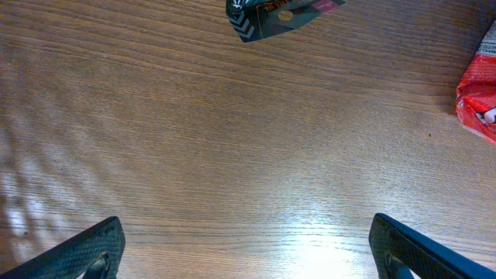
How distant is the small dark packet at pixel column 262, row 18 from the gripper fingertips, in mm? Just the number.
140
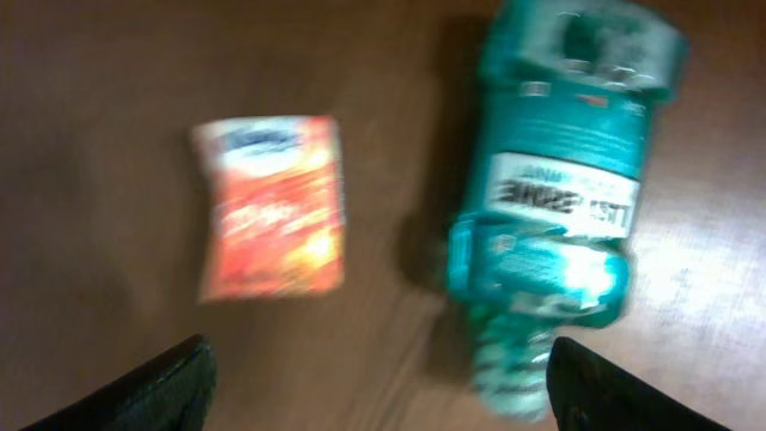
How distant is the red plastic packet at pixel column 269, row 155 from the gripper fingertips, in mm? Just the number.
104
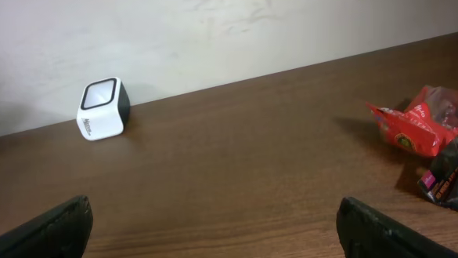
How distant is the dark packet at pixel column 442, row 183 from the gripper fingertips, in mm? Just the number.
279
